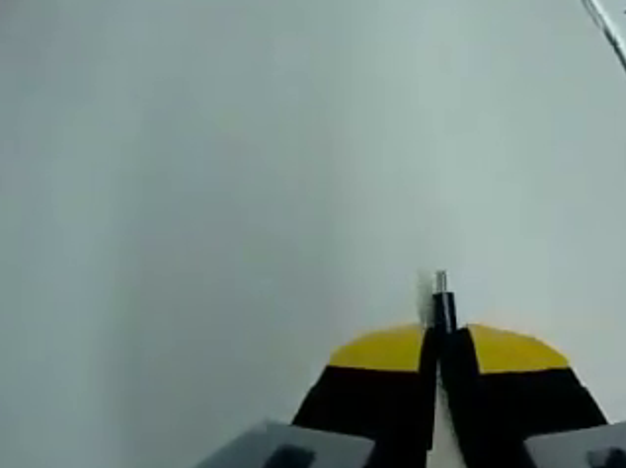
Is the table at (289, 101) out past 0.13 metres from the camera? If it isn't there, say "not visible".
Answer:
yes
